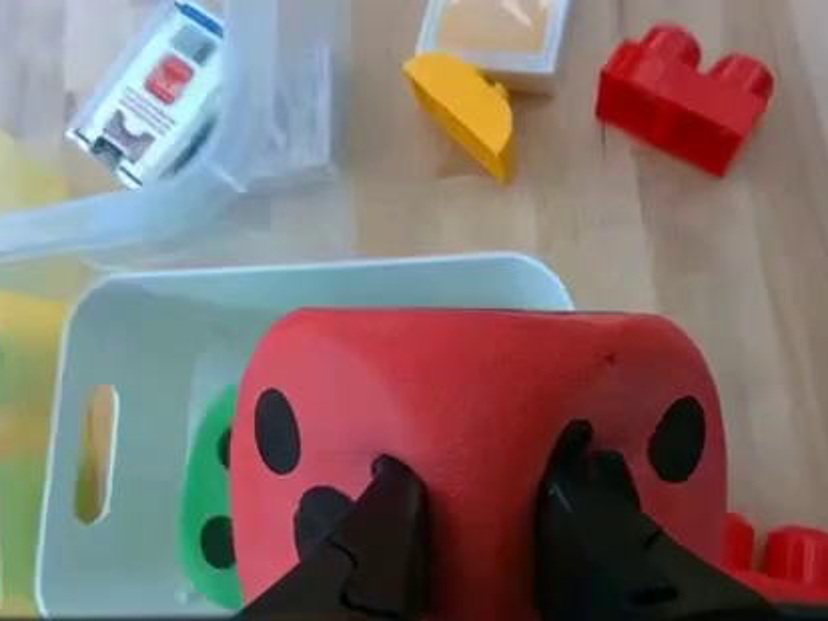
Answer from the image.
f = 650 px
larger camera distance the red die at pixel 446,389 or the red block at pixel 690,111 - The red block
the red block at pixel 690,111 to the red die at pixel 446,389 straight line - 0.216 m
